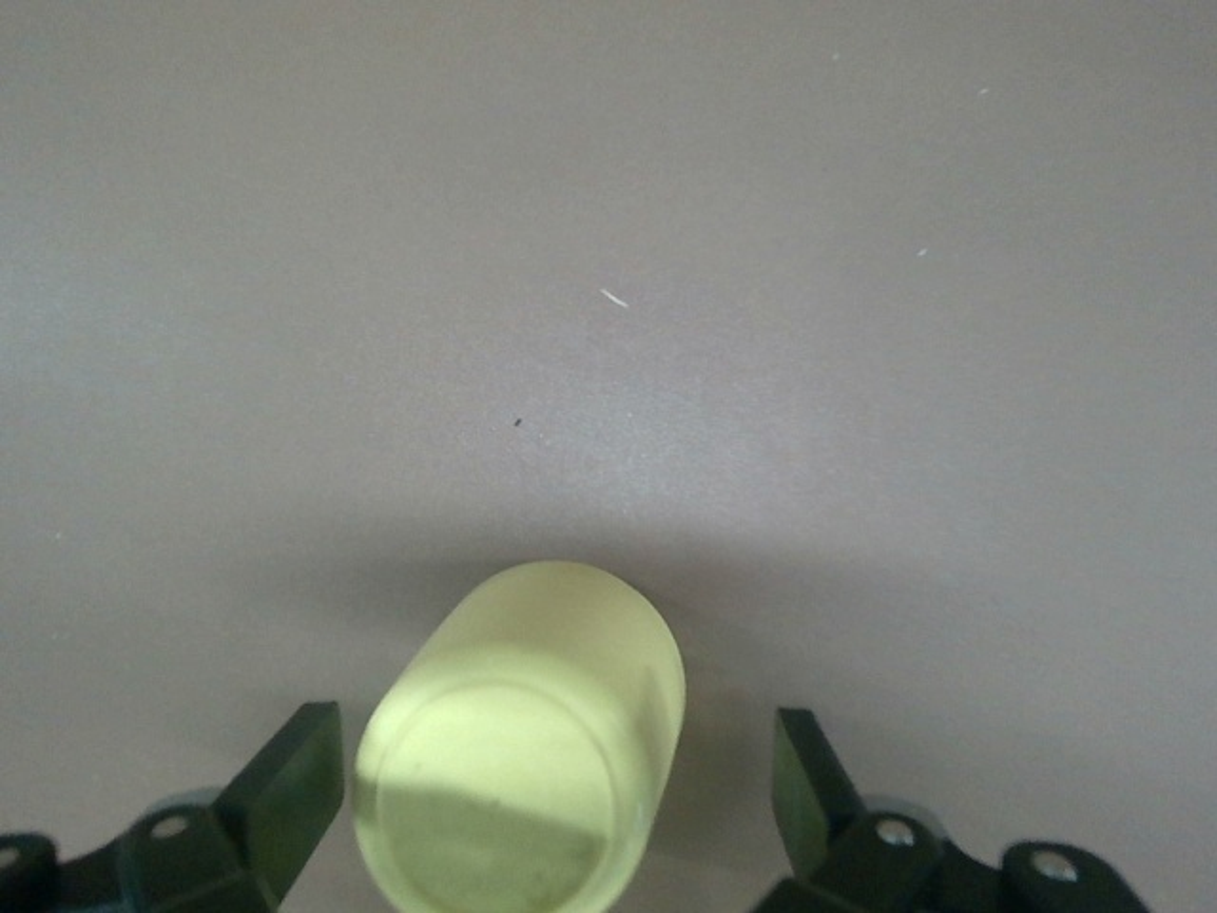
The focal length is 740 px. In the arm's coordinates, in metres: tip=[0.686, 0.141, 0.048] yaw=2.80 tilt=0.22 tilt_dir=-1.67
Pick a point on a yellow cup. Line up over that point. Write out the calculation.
Yellow cup: pixel (514, 761)
Spot straight below the gripper: (564, 727)
Offset right in the image: about -0.005 m
Offset up in the image: about 0.003 m
Image right, in the arm's axes = (cos(yaw), sin(yaw)) = (cos(2.80), sin(2.80)) = (-0.942, 0.335)
Image up, in the arm's axes = (-sin(yaw), cos(yaw)) = (-0.335, -0.942)
Move = offset right * image right + offset up * image up = -0.005 * (-0.942, 0.335) + 0.003 * (-0.335, -0.942) = (0.004, -0.005) m
Target = tip + move = (0.686, 0.141) + (0.004, -0.005) = (0.690, 0.136) m
Distance to move = sqrt(0.004^2 + (-0.005)^2) = 0.006 m
Lined up to begin with (within 0.02 m)? 0.006 < 0.02, so yes
